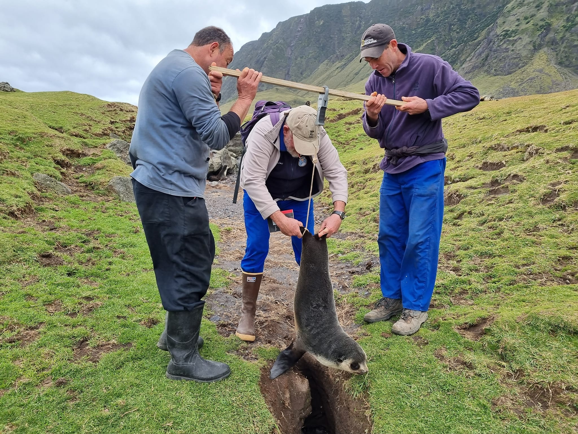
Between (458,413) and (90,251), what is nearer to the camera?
(458,413)

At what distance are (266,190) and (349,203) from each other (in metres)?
9.15

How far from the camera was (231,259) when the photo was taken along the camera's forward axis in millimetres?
8625

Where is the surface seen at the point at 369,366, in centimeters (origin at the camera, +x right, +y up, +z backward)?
(99, -184, -418)

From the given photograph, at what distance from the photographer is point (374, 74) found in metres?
4.95

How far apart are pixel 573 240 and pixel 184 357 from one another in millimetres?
6421

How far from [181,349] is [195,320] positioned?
0.38m

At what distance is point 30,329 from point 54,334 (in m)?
0.40

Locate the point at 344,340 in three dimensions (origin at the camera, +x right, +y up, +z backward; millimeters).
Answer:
(642, -1429, -3916)

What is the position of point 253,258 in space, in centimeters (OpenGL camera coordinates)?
(-50, -58, -469)

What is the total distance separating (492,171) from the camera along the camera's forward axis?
9.87 m

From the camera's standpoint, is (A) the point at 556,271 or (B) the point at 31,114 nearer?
(A) the point at 556,271

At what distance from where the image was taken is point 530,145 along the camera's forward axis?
32.9 feet

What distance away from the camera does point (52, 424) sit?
3105 mm

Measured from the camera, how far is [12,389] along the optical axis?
11.2ft

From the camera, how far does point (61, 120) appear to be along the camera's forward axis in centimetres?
2077

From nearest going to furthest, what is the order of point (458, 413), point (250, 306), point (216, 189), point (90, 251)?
point (458, 413), point (250, 306), point (90, 251), point (216, 189)

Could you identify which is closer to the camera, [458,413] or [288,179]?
[458,413]

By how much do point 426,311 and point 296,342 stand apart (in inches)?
76.7

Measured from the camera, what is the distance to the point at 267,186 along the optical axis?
178 inches

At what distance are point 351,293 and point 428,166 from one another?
2803 mm

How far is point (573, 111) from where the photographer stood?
37.4 ft

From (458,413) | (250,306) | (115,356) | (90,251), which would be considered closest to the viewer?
(458,413)
